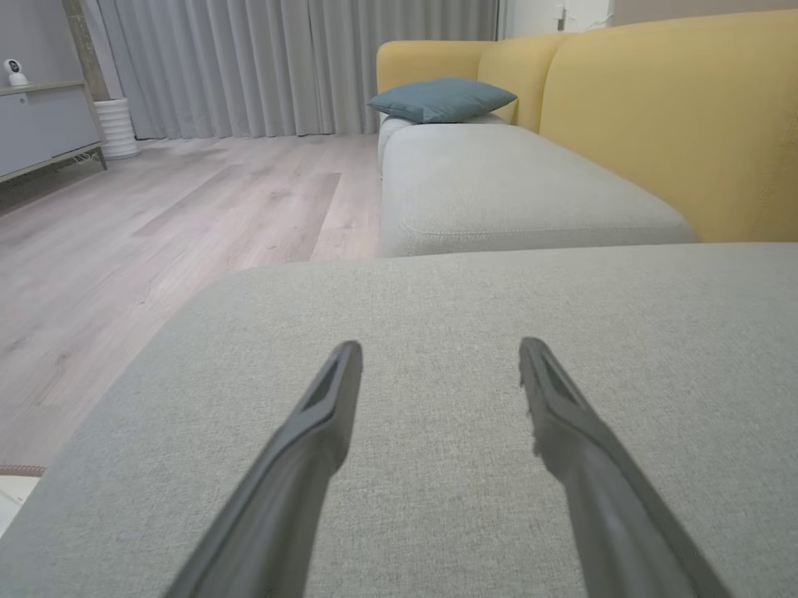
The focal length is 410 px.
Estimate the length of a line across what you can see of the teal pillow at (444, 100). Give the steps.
Real size ≈ 64.8 cm
Edge pixels: (368, 103), (516, 98)
Size in the image = √((516 − 368)² + (103 − 98)²) = 148 px
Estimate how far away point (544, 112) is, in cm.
152.6
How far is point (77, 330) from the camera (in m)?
0.999
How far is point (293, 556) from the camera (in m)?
0.062
